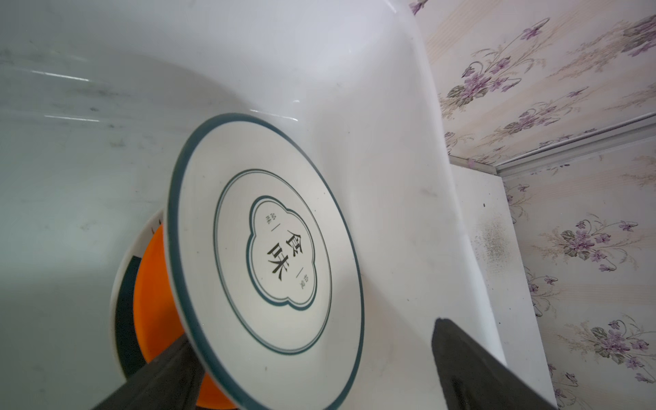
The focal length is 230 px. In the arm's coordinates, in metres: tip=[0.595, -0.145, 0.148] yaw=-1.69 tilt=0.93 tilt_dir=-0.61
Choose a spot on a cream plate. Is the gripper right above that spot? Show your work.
Cream plate: pixel (263, 262)
Where the gripper would land: (282, 318)
Offset right in the picture ~ -0.013 m
Offset up in the picture ~ 0.029 m
Picture right, in the arm's axes = (cos(yaw), sin(yaw)) = (cos(-1.69), sin(-1.69)) = (-0.119, -0.993)
Picture up, in the arm's axes = (-sin(yaw), cos(yaw)) = (0.993, -0.119)
Move = offset right * picture right + offset up * picture up = -0.013 * (-0.119, -0.993) + 0.029 * (0.993, -0.119) = (0.030, 0.009) m
Goal = tip + move = (0.595, -0.145) + (0.030, 0.009) = (0.625, -0.136) m
Length of the move = sqrt(0.030**2 + 0.009**2) = 0.031 m
Lined up (within 0.02 m)? 0.031 >= 0.02, so no
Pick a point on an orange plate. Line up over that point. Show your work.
Orange plate: pixel (151, 284)
Where the gripper would land: (282, 318)
Offset right in the picture ~ -0.068 m
Offset up in the picture ~ 0.018 m
Picture right, in the arm's axes = (cos(yaw), sin(yaw)) = (cos(-1.69), sin(-1.69)) = (-0.119, -0.993)
Picture up, in the arm's axes = (-sin(yaw), cos(yaw)) = (0.993, -0.119)
Move = offset right * picture right + offset up * picture up = -0.068 * (-0.119, -0.993) + 0.018 * (0.993, -0.119) = (0.026, 0.065) m
Goal = tip + move = (0.595, -0.145) + (0.026, 0.065) = (0.621, -0.080) m
Length of the move = sqrt(0.026**2 + 0.065**2) = 0.070 m
Lined up already (within 0.02 m)? 0.070 >= 0.02, so no
